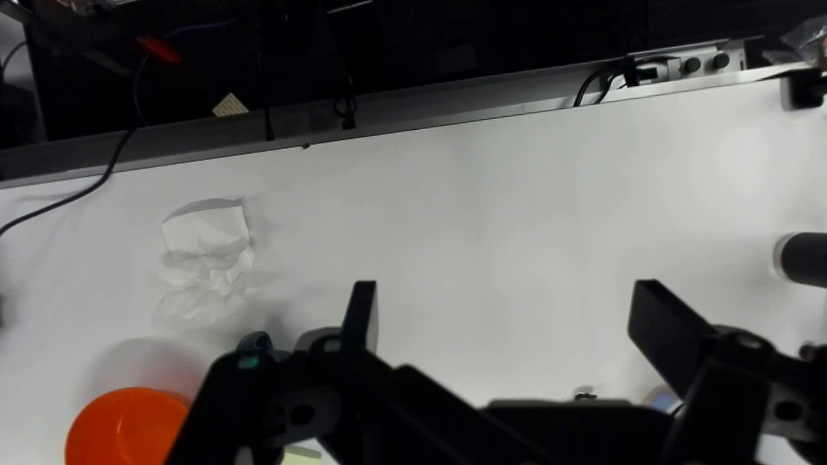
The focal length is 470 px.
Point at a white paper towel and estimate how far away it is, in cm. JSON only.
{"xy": [208, 260], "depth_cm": 63.2}
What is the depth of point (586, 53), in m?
1.413
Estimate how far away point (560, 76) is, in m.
0.899
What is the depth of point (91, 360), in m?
0.654
